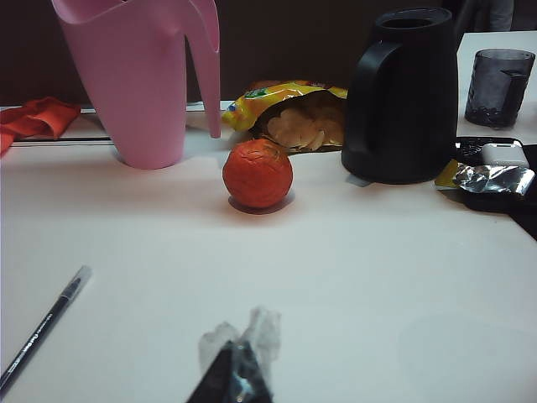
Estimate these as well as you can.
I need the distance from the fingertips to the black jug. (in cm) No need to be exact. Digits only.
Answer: 36
